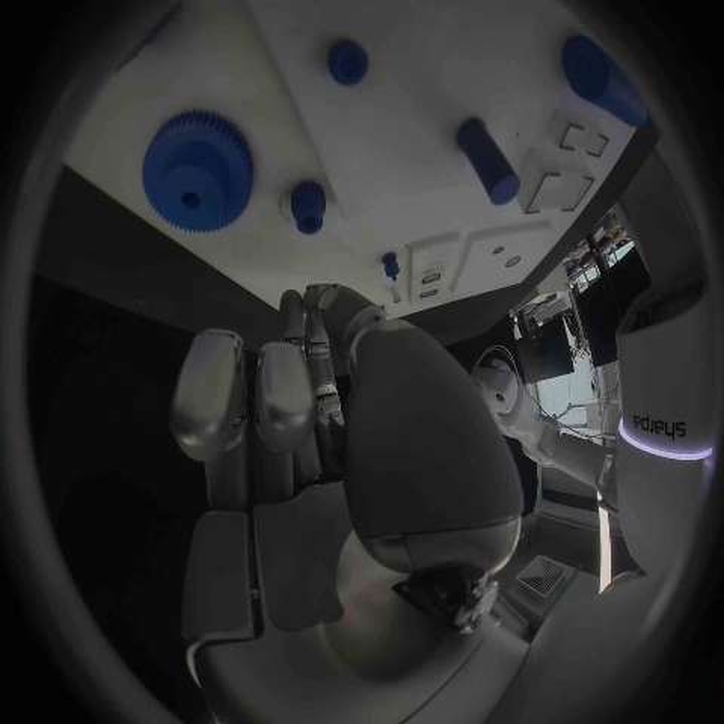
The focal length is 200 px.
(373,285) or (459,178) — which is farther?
(373,285)

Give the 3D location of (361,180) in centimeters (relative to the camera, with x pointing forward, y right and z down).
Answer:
(9.5, 0.2, -8.0)

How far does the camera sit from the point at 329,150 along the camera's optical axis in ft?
0.248

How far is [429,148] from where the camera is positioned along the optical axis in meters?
0.080

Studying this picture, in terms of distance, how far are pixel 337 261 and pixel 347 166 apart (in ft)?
0.307

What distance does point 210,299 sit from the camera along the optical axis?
0.176m

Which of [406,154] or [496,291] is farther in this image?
[496,291]

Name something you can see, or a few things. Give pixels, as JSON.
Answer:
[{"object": "blue toothed gear", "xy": [199, 169]}]

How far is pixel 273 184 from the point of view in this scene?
3.78 inches

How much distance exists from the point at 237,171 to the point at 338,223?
8.0cm

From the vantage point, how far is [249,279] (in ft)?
0.545

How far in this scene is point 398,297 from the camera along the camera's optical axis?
0.238 meters

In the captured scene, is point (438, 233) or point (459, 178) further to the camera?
point (438, 233)

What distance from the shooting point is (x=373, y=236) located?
0.157 meters

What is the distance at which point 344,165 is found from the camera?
8.5 cm

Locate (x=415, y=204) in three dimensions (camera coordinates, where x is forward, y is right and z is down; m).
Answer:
(0.131, 0.043, -0.095)

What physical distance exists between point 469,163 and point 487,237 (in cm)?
10.1

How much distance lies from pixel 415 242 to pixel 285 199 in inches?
4.65
